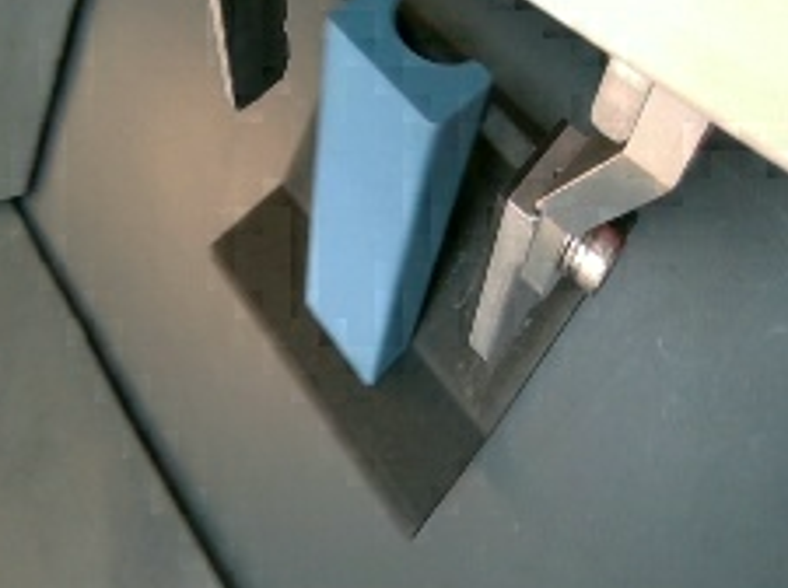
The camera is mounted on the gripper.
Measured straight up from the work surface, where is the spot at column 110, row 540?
3 centimeters
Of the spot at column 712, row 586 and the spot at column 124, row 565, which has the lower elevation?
the spot at column 712, row 586
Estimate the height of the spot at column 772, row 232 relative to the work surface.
0 centimeters
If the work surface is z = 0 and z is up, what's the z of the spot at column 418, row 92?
8 centimeters
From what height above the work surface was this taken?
20 centimeters
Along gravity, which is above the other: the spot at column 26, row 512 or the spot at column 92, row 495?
the spot at column 26, row 512
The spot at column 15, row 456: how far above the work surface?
5 centimeters
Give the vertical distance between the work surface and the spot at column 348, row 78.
8 centimeters
